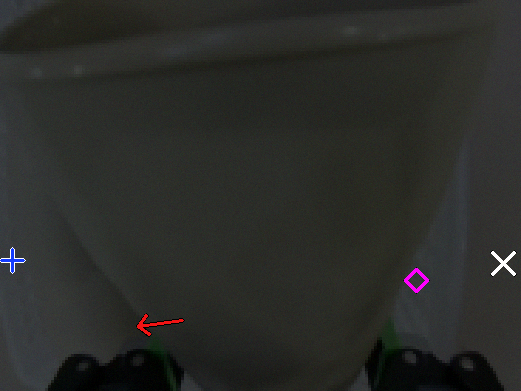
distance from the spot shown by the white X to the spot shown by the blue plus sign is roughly 13 inches
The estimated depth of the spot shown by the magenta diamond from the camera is 7 inches.
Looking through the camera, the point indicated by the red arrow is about 9 inches away.
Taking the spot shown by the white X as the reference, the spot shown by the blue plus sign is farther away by 4 inches.
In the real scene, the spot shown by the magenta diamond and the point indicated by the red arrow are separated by 7 inches, point to point.
